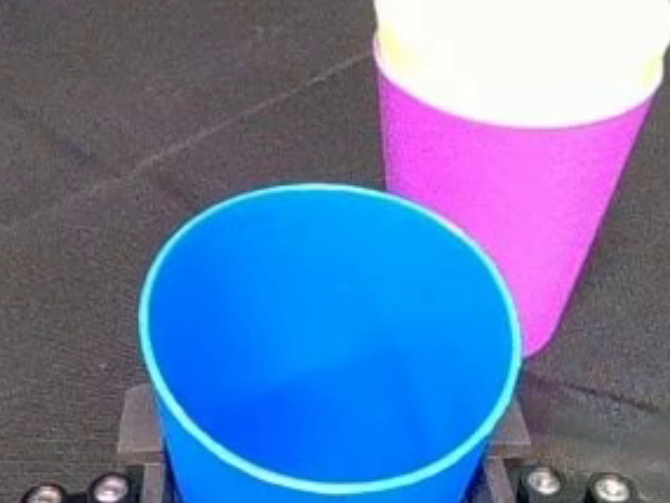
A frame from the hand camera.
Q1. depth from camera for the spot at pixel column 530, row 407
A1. around 0.238 m

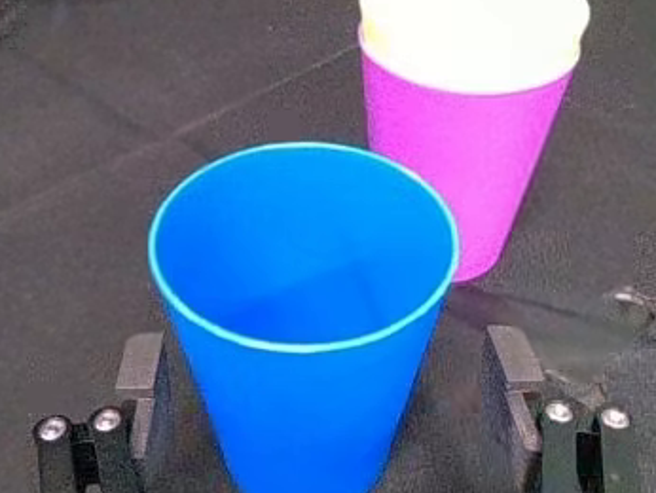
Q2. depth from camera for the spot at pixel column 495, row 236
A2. around 0.248 m

